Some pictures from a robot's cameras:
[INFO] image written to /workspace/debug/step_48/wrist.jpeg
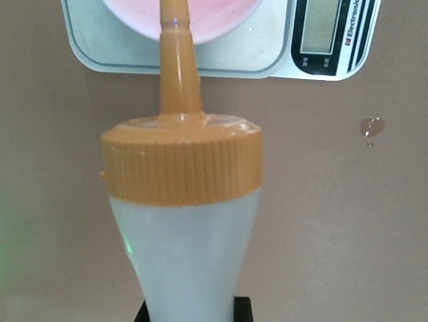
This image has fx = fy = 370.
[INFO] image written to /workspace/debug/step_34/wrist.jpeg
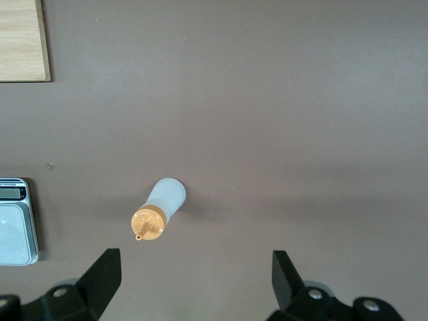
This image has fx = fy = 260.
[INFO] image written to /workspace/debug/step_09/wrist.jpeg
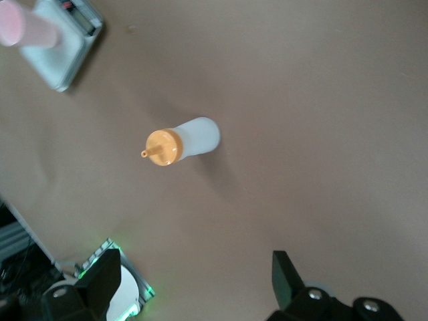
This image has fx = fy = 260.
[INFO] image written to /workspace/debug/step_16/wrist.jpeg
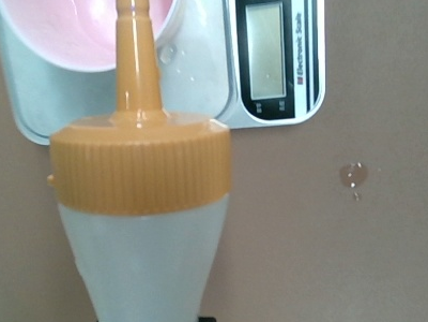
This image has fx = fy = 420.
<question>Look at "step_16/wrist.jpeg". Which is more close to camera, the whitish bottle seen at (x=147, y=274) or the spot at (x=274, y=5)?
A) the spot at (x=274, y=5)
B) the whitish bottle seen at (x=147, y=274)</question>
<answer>B</answer>
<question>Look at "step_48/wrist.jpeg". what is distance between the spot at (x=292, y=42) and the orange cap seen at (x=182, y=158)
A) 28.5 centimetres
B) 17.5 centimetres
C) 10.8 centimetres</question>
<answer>B</answer>
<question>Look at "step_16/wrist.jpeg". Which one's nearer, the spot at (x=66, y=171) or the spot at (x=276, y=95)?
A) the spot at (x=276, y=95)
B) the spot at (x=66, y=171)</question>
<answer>B</answer>
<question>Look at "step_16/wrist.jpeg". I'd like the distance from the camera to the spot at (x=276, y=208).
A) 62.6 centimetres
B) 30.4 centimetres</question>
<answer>B</answer>
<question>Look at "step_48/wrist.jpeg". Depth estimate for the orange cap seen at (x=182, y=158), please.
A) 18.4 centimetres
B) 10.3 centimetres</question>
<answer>B</answer>
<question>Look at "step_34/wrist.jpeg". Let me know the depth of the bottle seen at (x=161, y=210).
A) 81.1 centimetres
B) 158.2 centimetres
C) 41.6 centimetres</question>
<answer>C</answer>
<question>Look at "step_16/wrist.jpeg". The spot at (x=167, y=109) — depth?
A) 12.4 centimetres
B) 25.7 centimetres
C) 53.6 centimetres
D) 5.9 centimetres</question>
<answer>B</answer>
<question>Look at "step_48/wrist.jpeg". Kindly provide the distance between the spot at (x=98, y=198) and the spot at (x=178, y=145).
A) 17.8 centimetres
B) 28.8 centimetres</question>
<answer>B</answer>
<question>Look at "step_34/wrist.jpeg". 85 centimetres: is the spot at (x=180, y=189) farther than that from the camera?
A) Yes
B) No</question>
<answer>B</answer>
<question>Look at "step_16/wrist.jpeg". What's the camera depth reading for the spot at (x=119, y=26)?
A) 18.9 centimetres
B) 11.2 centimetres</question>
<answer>B</answer>
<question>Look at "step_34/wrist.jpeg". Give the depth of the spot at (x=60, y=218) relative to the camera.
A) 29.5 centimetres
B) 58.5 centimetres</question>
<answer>B</answer>
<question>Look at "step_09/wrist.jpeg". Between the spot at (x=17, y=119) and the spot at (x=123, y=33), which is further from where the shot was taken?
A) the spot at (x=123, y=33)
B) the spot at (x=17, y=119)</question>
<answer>B</answer>
